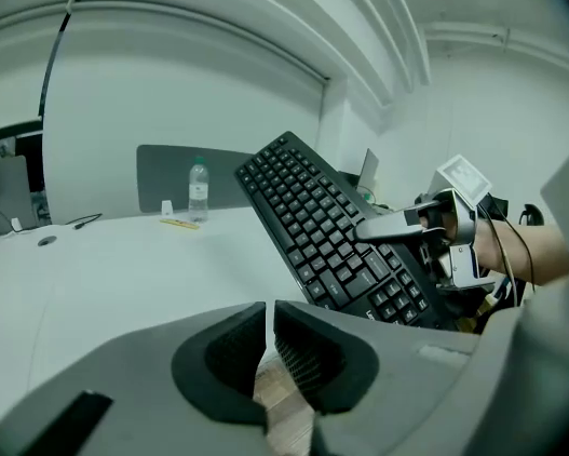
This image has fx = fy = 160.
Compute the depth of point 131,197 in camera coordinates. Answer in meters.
0.588 meters
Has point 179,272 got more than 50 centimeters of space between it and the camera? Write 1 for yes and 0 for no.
0
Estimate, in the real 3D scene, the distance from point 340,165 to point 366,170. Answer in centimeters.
21.5 centimeters
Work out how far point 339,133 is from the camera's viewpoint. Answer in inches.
44.5 inches
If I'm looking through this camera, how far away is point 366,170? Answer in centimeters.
121.5 centimeters
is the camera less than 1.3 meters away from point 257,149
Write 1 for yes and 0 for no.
1
